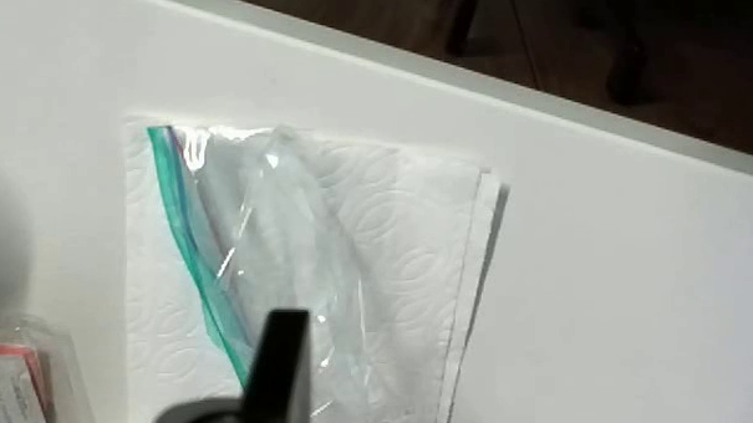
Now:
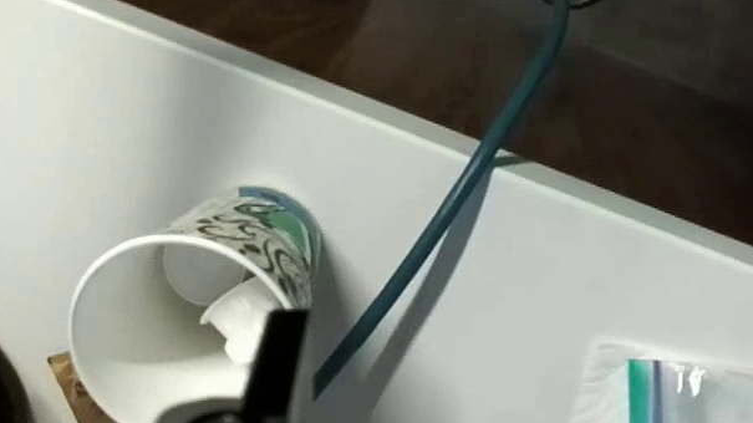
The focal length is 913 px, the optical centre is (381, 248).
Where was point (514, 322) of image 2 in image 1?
[46, 106]
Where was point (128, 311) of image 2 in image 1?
out of view
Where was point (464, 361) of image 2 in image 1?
[12, 150]
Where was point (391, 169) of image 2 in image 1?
out of view
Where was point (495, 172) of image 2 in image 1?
out of view
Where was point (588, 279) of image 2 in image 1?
[100, 54]
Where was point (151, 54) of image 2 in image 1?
out of view
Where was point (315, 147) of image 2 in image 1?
out of view
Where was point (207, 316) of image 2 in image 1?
out of view
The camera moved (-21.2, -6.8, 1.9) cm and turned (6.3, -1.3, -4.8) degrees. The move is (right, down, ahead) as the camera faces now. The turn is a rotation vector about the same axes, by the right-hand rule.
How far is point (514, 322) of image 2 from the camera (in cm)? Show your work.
In image 1: (46, 106)
Lens distortion: small
Corrected for the turn = (46, 106) rotated by (-6.3, 1.3, 4.8) degrees = (82, 182)
Disparity in x = 82 - 514 = -432 px
Pixels from centre = 82 - 381 = -299 px
Depth = (focal length · move right - pixels from centre · move ahead) / disparity = (913 · (-21.2) - (-299) · 1.9) / (-432) = (-19355.6 - (-568.1)) / (-432) = -18787.5 / (-432) = 43.5 cm
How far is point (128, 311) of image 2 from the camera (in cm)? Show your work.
In image 1: out of view, so can't triangulate
Estimated depth ≈ 37.6 cm
